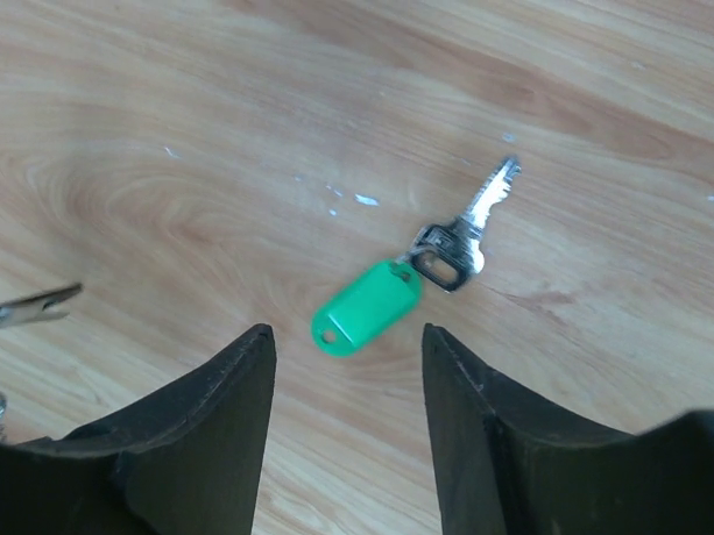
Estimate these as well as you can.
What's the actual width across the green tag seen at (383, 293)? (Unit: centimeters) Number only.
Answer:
2.2
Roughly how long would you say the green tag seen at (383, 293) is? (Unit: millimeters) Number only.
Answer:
48
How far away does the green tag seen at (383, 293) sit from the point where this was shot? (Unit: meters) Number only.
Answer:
0.186
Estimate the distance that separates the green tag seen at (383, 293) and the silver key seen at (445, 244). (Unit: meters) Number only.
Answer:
0.029
